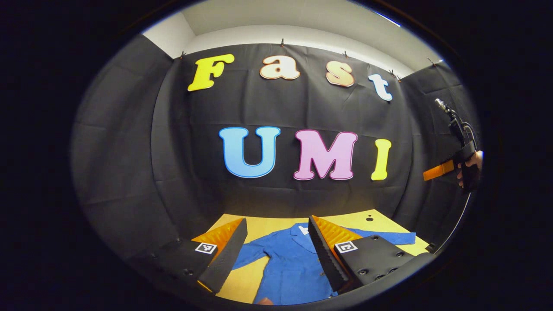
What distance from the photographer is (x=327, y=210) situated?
30.47 inches

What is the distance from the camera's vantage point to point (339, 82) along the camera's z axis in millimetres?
636

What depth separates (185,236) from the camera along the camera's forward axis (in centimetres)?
65.0

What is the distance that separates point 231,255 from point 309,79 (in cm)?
84.3

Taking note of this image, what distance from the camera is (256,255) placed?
1.393 feet

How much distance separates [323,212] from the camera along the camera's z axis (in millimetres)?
777

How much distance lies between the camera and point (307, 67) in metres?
0.631

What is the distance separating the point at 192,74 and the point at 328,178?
1189mm

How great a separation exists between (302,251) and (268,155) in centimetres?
56.7

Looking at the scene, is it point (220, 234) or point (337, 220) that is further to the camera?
point (337, 220)

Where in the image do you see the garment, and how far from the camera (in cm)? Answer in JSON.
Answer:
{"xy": [289, 263], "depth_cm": 37.9}

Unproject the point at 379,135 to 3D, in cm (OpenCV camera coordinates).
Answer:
(66.2, -16.6, 69.3)

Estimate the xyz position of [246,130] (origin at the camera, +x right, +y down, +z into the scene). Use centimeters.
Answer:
(-15.9, -17.7, 72.9)

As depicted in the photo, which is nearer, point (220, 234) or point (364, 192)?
point (220, 234)

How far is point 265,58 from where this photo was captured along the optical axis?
0.643 metres

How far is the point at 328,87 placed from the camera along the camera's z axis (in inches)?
25.47

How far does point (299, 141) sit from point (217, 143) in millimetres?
465
